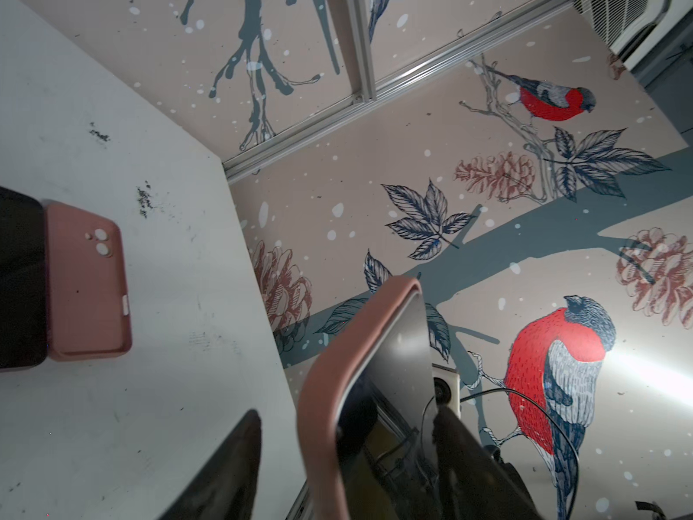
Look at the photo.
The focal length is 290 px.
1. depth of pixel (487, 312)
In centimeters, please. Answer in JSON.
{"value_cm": 62.4}
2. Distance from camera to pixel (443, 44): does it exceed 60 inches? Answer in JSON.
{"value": false}
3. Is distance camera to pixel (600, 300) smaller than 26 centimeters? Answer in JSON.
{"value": false}
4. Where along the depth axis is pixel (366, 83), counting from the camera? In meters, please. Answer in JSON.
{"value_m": 0.667}
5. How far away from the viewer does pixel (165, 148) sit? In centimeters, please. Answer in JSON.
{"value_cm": 52.5}
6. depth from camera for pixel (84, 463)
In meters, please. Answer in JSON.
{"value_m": 0.247}
